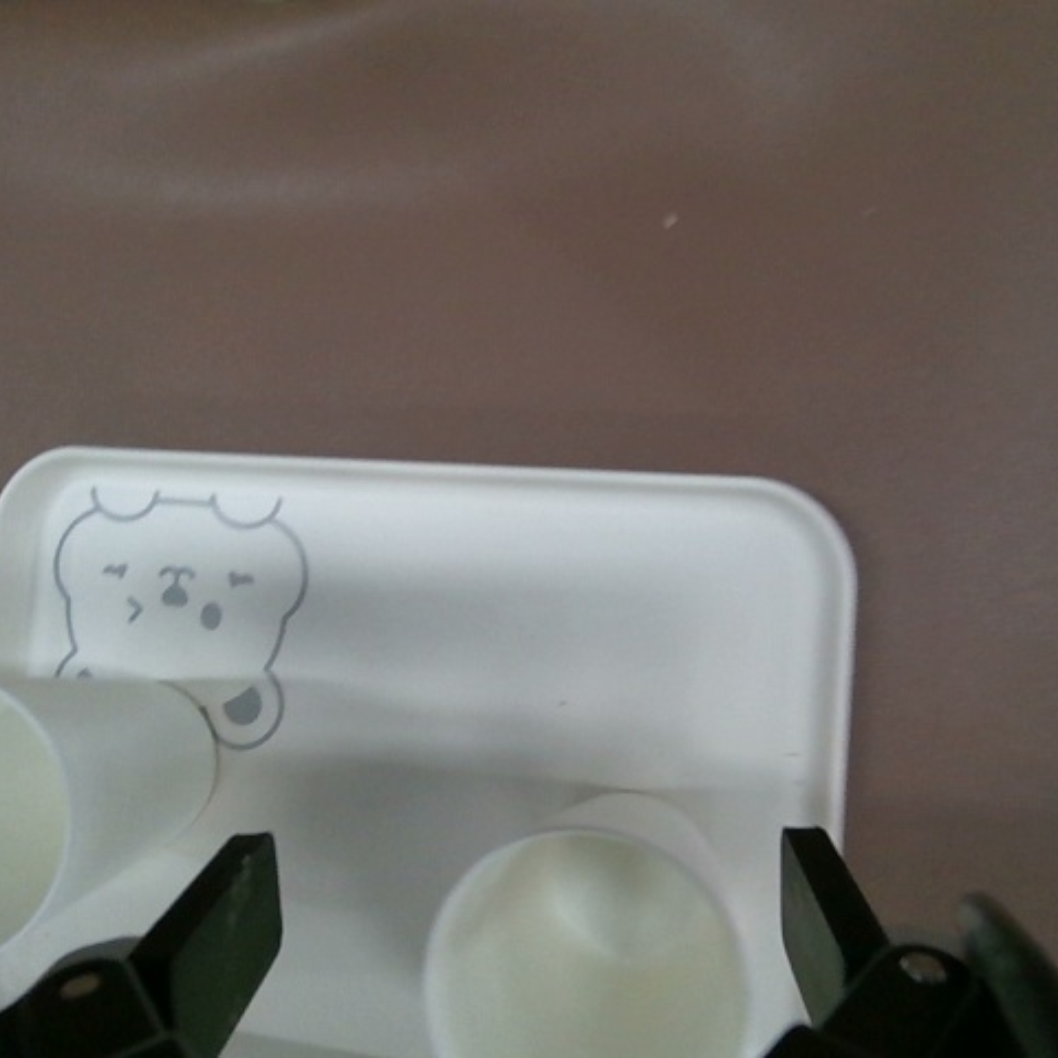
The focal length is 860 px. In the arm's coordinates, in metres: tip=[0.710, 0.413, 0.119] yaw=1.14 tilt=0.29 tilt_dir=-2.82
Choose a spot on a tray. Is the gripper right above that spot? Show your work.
Tray: at (430, 655)
Spot straight below the gripper: (620, 748)
Offset right in the picture ~ -0.065 m
Offset up in the picture ~ 0.031 m
Picture right, in the arm's axes = (cos(yaw), sin(yaw)) = (cos(1.14), sin(1.14)) = (0.418, 0.909)
Picture up, in the arm's axes = (-sin(yaw), cos(yaw)) = (-0.909, 0.418)
Move = offset right * picture right + offset up * picture up = -0.065 * (0.418, 0.909) + 0.031 * (-0.909, 0.418) = (-0.055, -0.046) m
New position = tip + move = (0.710, 0.413) + (-0.055, -0.046) = (0.655, 0.367) m
Distance to move = sqrt((-0.055)**2 + (-0.046)**2) = 0.072 m
Lined up (within 0.02 m)? 0.072 >= 0.02, so no
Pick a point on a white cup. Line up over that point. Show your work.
White cup: at (23, 792)
Spot straight below the gripper: (620, 748)
Offset right in the picture ~ -0.188 m
Offset up in the picture ~ -0.010 m
Picture right, in the arm's axes = (cos(yaw), sin(yaw)) = (cos(1.14), sin(1.14)) = (0.418, 0.909)
Picture up, in the arm's axes = (-sin(yaw), cos(yaw)) = (-0.909, 0.418)
Move = offset right * picture right + offset up * picture up = -0.188 * (0.418, 0.909) + (-0.010) * (-0.909, 0.418) = (-0.069, -0.175) m
New position = tip + move = (0.710, 0.413) + (-0.069, -0.175) = (0.641, 0.238) m
Distance to move = sqrt((-0.069)**2 + (-0.175)**2) = 0.188 m
Lined up before the move (within 0.02 m)? 0.188 >= 0.02, so no
